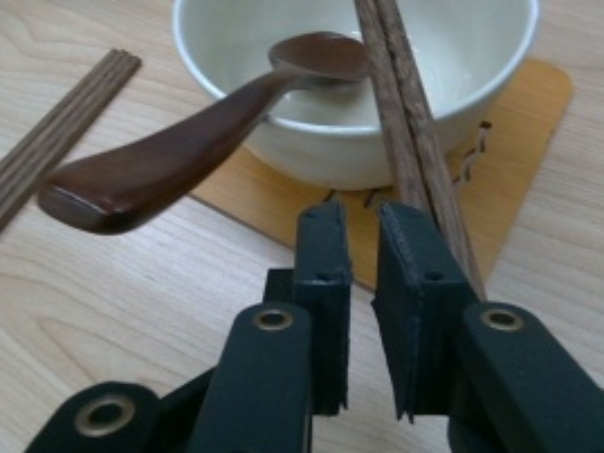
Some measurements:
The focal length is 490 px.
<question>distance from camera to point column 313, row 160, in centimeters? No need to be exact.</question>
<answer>15 cm.</answer>
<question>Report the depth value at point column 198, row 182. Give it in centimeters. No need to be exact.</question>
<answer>10 cm.</answer>
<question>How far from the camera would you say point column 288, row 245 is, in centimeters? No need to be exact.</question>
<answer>19 cm.</answer>
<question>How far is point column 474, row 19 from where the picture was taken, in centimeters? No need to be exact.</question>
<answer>18 cm.</answer>
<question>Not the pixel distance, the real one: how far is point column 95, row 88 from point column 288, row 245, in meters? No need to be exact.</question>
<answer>0.13 m.</answer>
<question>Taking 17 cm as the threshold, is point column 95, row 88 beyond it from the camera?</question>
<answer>Yes.</answer>
